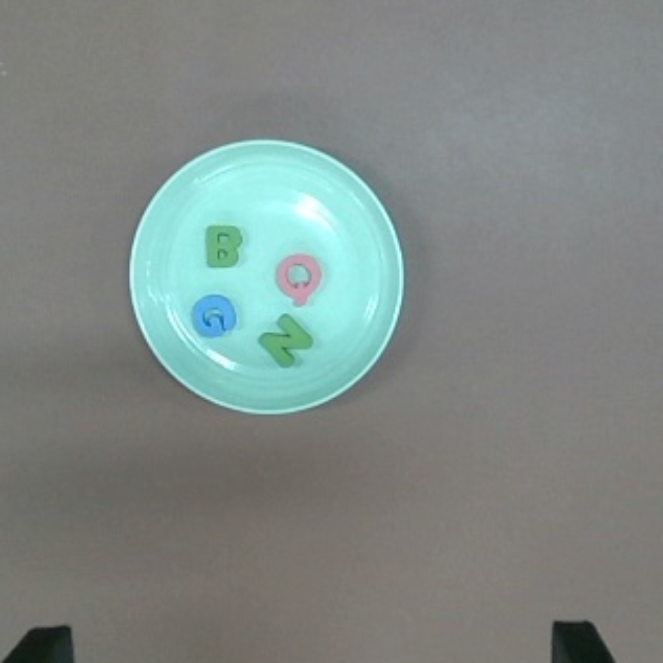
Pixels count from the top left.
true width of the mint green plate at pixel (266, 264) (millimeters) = 197
